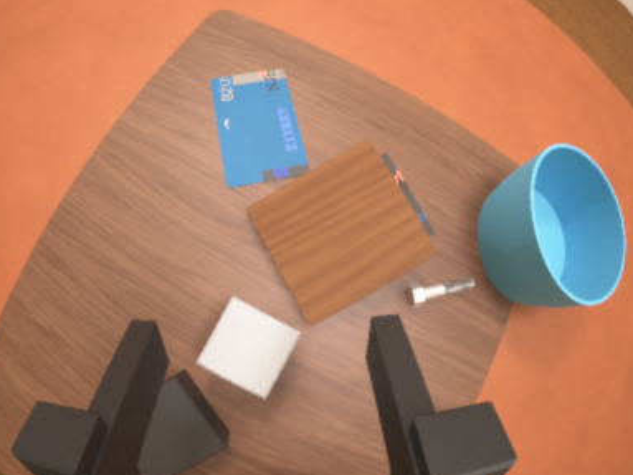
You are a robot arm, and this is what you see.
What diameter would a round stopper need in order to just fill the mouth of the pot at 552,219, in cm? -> 10 cm
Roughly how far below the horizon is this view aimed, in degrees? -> 74°
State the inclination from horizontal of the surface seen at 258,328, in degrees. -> 0°
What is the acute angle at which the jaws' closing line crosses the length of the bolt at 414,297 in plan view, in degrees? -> 6°
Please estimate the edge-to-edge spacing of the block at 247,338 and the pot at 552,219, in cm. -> 13 cm
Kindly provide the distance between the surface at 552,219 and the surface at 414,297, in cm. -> 15 cm
